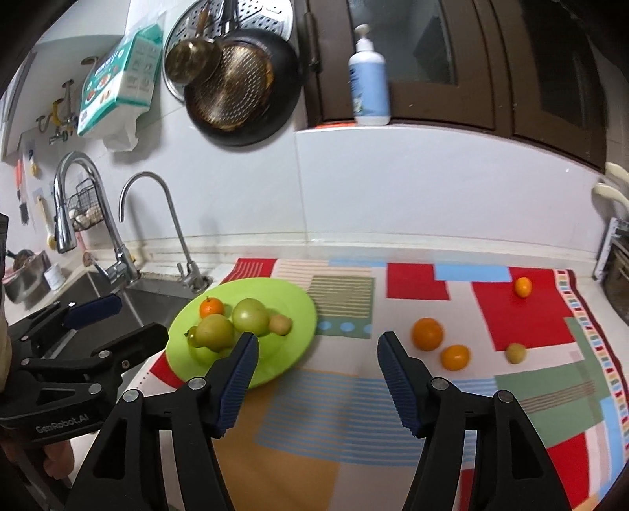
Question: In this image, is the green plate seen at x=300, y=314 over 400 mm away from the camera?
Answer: No

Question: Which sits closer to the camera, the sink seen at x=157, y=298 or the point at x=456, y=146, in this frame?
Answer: The point at x=456, y=146

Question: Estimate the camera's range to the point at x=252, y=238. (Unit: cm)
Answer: 48.0 cm

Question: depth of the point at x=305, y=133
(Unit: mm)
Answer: 347 mm

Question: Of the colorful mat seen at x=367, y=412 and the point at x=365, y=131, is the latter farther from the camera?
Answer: Yes

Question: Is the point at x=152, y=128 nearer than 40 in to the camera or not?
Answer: Yes

